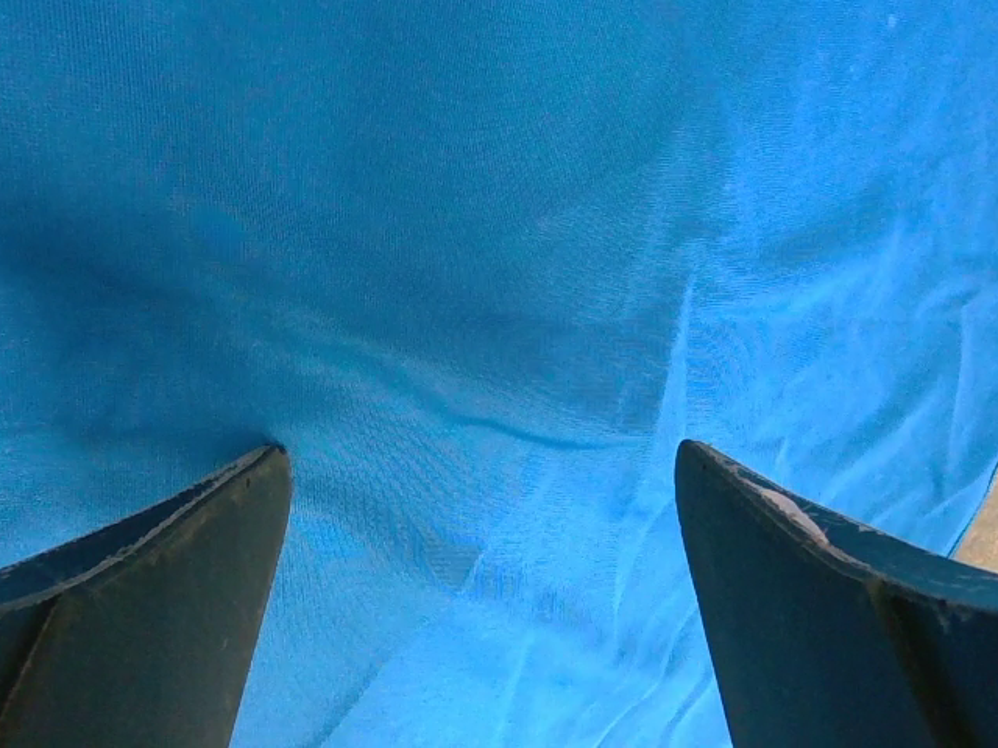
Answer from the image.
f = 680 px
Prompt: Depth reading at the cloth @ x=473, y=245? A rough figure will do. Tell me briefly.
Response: Estimated at 6 inches.

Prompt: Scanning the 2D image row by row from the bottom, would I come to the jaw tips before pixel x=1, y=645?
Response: No.

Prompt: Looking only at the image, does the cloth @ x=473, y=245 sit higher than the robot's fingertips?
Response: Yes.

